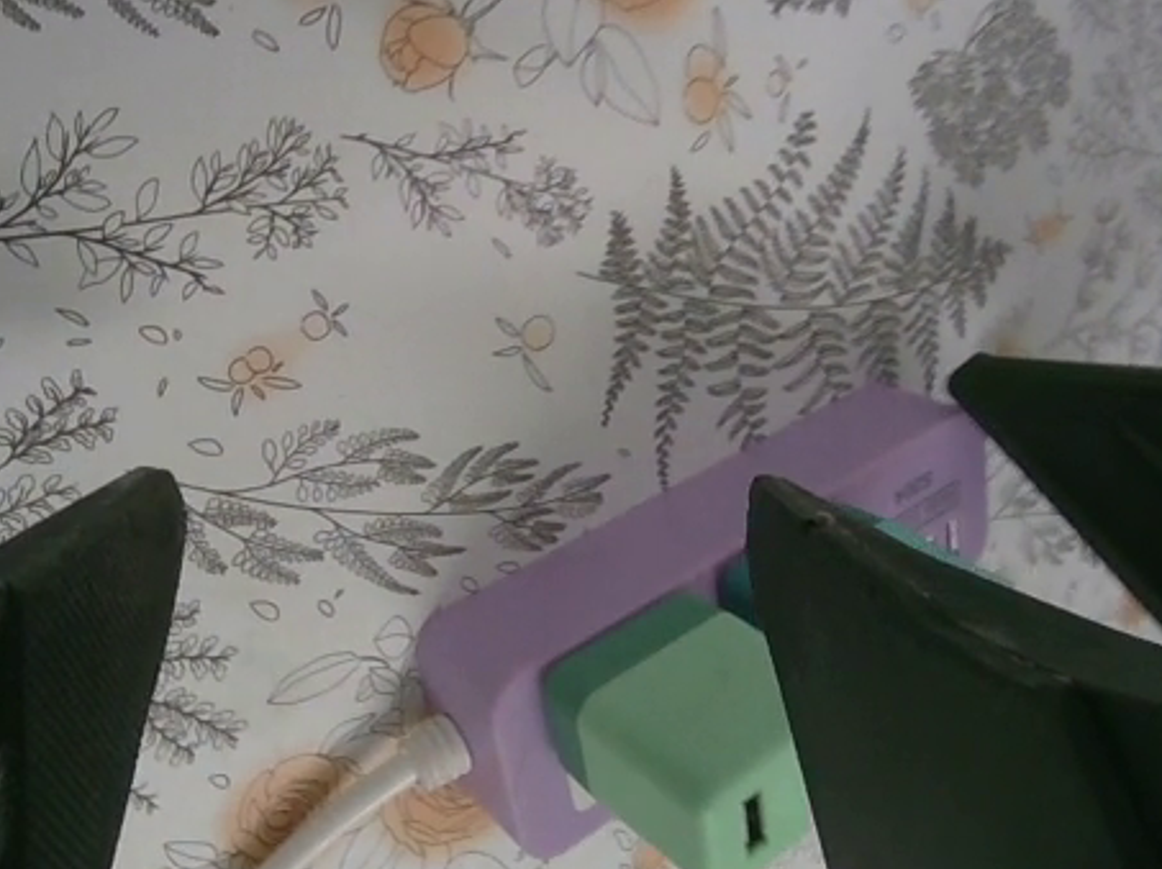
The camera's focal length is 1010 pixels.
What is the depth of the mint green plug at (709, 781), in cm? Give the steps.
True span ≈ 4.9 cm
Edges: (619, 627), (760, 868)
Apparent span = √((760 − 619)² + (868 − 627)²) = 279 px
Distance from the camera = focal length × true span ÷ apparent span = 1010 × 4.9 ÷ 279 = 17.7 cm
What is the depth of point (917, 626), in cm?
9.2
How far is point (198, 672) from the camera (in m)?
0.196
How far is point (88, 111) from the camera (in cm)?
16.5
